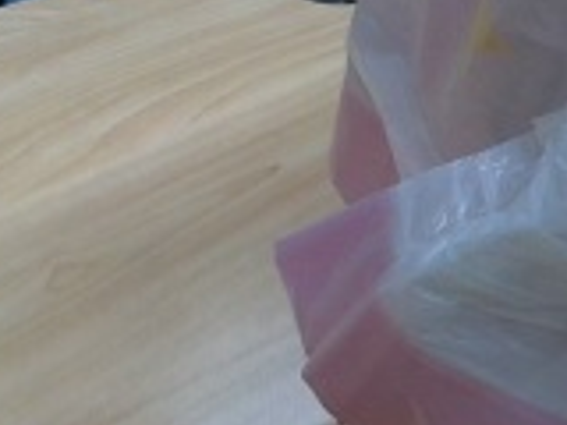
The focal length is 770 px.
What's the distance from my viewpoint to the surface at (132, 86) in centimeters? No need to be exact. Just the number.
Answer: 36
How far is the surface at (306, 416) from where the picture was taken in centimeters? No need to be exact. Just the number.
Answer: 23
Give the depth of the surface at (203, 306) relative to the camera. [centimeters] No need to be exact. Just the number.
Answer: 26
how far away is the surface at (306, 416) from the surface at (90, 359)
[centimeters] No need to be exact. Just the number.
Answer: 7
